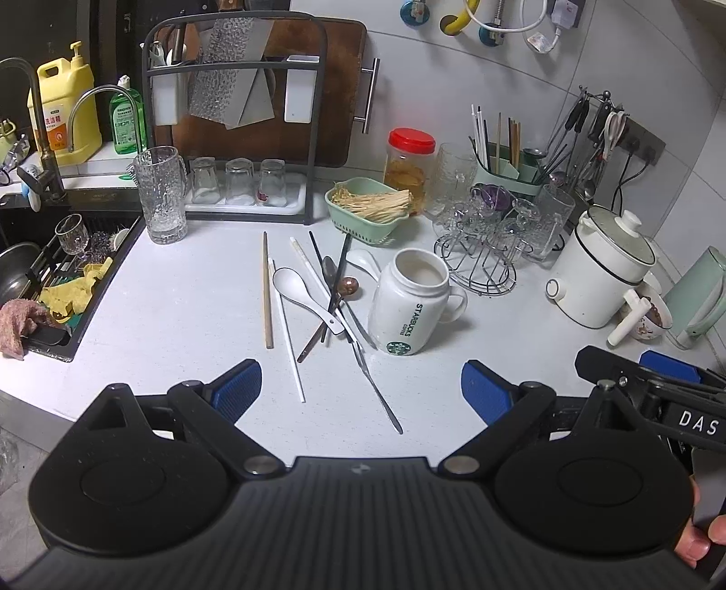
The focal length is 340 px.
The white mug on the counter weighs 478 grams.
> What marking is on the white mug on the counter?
It has the word STARBUCKS in green and a round green logo.
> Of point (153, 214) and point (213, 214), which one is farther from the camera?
point (213, 214)
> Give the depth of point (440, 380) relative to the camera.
46 cm
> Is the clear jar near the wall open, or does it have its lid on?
Lid on
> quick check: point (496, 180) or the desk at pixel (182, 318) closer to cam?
the desk at pixel (182, 318)
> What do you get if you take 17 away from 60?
43
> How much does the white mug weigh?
478 grams
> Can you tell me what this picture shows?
A black gripper is held over a white kitchen counter with a white mug, scattered spoons and chopsticks, glassware, a drying rack and a sink to the left.
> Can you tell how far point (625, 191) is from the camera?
79 cm
